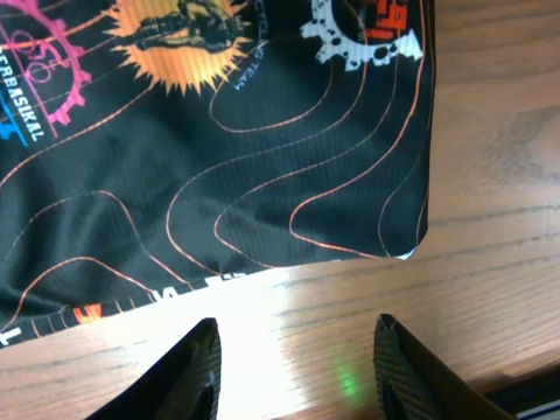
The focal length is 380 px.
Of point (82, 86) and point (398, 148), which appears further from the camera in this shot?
point (398, 148)

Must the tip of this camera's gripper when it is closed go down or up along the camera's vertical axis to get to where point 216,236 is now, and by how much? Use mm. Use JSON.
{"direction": "up", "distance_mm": 24}

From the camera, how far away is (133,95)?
0.12 meters

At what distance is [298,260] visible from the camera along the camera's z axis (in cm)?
16.2

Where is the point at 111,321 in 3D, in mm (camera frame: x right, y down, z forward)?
(-76, 50, 173)

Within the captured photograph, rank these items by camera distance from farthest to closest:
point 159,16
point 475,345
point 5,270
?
point 475,345
point 5,270
point 159,16

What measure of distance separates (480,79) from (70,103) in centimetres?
15.7

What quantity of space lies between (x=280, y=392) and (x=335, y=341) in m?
0.05

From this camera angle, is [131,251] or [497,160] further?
[497,160]

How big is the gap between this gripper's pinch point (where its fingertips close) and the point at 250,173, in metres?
0.07

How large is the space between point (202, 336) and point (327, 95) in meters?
0.09

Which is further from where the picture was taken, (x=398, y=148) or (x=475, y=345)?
(x=475, y=345)

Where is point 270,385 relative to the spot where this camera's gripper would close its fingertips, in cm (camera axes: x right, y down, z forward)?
(-0.9, 6.5, 12.0)

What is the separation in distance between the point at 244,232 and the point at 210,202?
18 millimetres

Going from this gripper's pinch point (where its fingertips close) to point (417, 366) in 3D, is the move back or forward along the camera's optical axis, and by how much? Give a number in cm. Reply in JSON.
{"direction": "back", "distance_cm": 2.9}

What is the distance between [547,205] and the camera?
7.77 inches

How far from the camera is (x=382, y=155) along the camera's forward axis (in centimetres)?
14.7

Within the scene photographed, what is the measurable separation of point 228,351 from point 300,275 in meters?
0.06

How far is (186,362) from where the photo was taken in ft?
0.24

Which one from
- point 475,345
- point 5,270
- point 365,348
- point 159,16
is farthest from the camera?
point 475,345

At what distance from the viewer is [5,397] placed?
18.0 centimetres

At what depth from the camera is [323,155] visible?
14.3 cm

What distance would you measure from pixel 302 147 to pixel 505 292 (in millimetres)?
168

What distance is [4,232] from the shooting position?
13.5cm

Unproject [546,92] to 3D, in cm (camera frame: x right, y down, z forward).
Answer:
(12.2, -5.3, 16.6)

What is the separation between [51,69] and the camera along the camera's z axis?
118 millimetres

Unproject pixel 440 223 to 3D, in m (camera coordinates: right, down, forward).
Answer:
(0.081, 0.007, 0.187)
